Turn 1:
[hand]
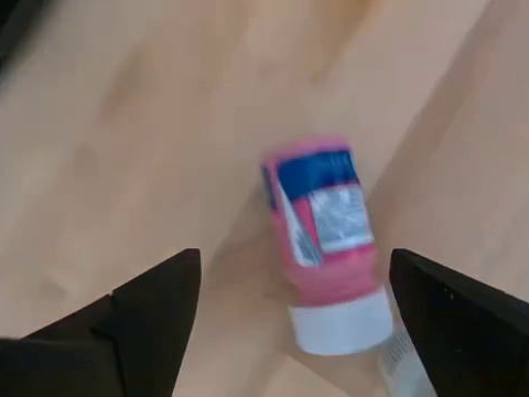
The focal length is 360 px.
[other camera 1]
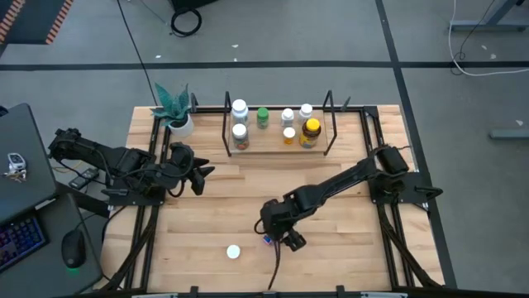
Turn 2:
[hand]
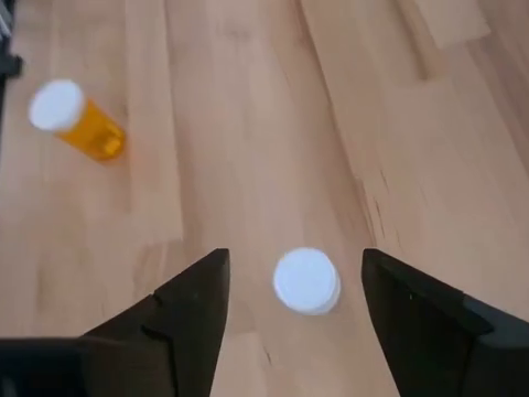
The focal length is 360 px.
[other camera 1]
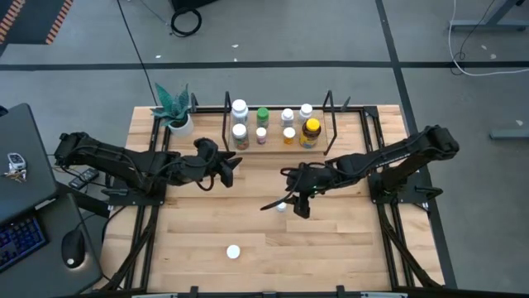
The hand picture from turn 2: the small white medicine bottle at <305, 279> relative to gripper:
0.01 metres to the right; 0.05 metres down; 0.06 metres forward.
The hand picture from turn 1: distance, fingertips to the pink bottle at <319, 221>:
0.03 metres.
